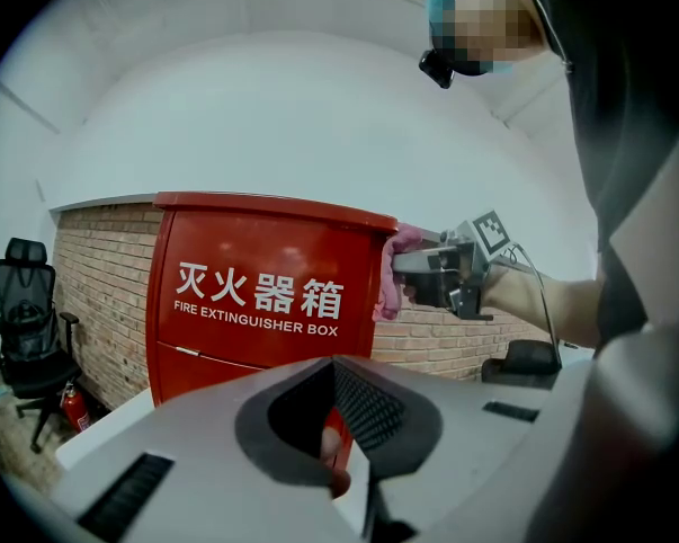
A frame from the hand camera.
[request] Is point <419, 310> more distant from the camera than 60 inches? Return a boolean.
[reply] false
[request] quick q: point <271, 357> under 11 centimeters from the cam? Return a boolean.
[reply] false
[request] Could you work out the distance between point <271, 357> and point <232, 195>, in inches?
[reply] 8.3 inches
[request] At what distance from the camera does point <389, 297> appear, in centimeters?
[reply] 22.9 centimeters
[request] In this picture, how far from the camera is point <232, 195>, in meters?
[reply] 0.184 meters
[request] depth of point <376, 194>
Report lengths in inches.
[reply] 21.6 inches
